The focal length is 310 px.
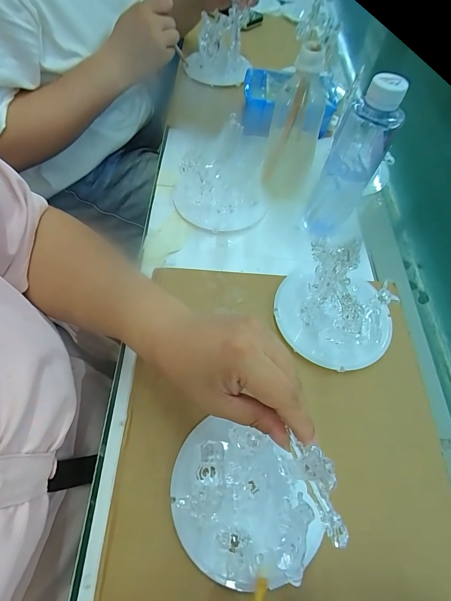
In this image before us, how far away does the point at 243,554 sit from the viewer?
234mm

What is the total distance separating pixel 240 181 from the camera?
420mm

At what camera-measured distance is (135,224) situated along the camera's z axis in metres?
0.627

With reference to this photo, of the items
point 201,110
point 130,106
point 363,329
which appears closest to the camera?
point 363,329

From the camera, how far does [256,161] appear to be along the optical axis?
0.415m

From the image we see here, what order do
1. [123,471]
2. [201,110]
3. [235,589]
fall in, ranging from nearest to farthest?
[235,589]
[123,471]
[201,110]

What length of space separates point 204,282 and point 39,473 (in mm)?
237

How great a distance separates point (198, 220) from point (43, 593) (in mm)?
412

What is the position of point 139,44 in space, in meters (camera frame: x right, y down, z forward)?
(-0.146, -0.436, 0.523)

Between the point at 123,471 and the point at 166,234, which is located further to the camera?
the point at 166,234

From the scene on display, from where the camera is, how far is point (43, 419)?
21.0 cm

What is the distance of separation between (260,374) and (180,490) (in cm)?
15.0

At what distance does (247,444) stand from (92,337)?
253 mm

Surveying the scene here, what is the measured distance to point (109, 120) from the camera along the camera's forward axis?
1.858 ft

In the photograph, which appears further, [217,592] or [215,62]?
[215,62]

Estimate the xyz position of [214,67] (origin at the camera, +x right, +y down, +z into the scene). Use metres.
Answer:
(-0.020, -0.439, 0.578)

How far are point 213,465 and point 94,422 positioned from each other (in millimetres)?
156

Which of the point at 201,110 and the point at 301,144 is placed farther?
the point at 201,110

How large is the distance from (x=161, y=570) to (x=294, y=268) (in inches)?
12.64

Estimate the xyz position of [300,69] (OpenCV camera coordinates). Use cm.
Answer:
(7.8, -24.1, 32.0)

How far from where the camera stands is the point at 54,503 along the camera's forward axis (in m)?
0.274

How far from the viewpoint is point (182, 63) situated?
1.999 feet

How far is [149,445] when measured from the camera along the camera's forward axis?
0.916ft
